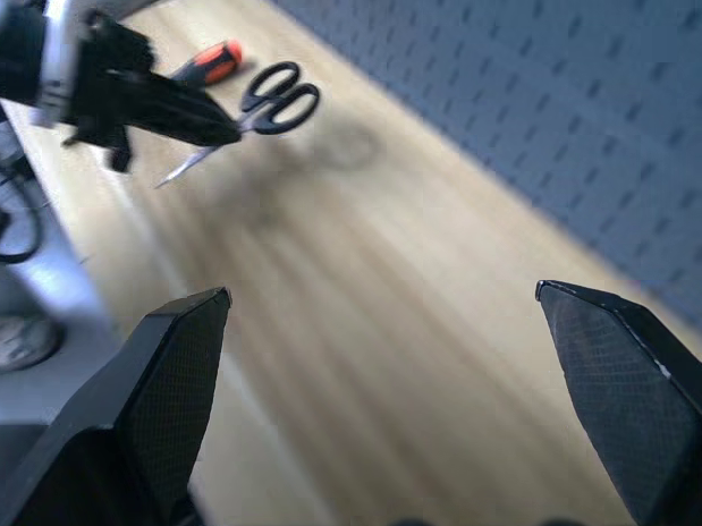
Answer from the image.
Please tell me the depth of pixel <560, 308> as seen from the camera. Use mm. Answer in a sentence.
Relative to the camera, pixel <560, 308> sits at a depth of 96 mm.
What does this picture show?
A black gripper holds a pair of scissors above a light wooden table beside a grey perforated panel, with an orange-and-black handled tool lying nearby and two dark gripper fingers in the foreground.
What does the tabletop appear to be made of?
Light-coloured wood
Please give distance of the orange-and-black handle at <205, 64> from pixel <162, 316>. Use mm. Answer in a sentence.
The orange-and-black handle at <205, 64> and pixel <162, 316> sit about 393 mm from each other.
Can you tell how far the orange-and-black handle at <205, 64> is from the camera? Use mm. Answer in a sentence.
The estimated depth of the orange-and-black handle at <205, 64> from the camera is 407 mm.
